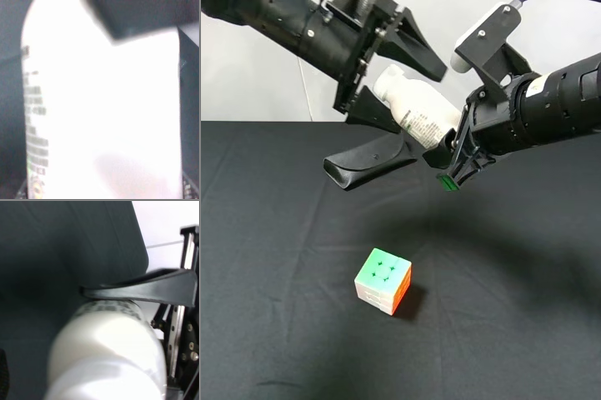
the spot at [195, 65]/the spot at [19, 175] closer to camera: The spot at [19, 175]
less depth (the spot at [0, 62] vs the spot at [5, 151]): The spot at [5, 151]
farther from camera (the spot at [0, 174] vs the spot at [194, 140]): The spot at [194, 140]
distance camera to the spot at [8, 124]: 30.4 centimetres
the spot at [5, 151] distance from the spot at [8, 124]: 3.4 centimetres
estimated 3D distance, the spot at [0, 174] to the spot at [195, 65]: 33.3 centimetres
